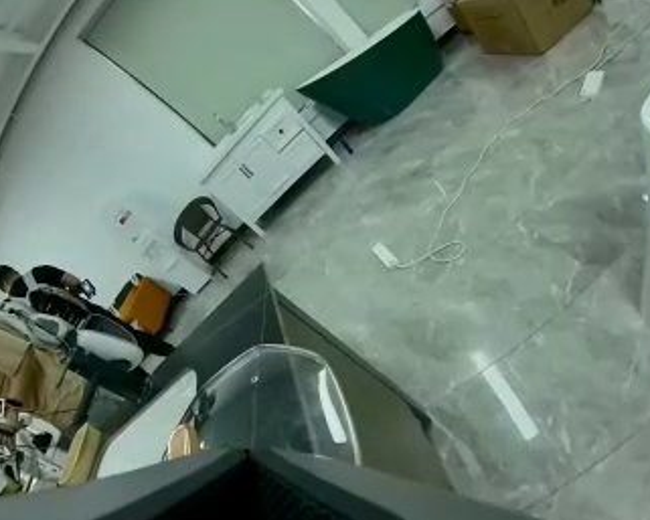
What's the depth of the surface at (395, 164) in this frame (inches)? 82 in
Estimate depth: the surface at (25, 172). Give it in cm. 229 cm
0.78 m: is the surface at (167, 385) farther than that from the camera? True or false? false
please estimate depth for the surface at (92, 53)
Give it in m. 2.14 m
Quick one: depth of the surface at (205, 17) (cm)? 236 cm
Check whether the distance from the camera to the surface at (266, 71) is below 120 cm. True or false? false
